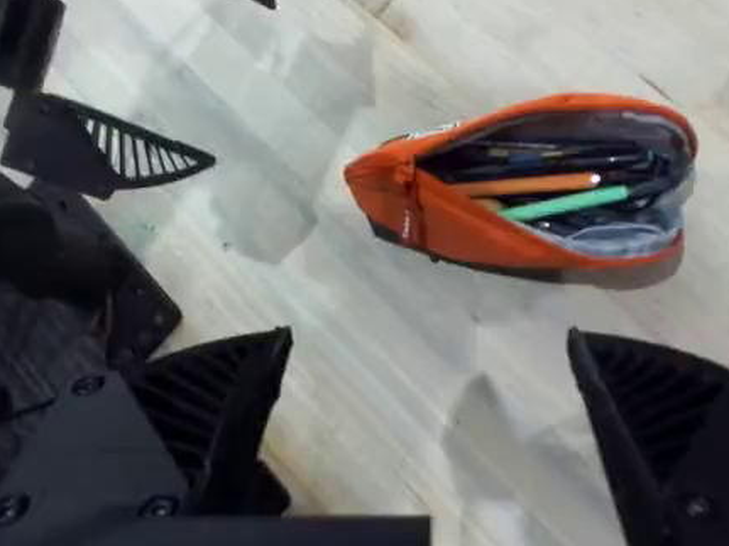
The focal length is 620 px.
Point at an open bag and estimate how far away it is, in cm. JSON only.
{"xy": [465, 205], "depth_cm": 37.8}
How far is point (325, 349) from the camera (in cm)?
48.6
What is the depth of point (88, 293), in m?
0.515
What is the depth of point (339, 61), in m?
0.511
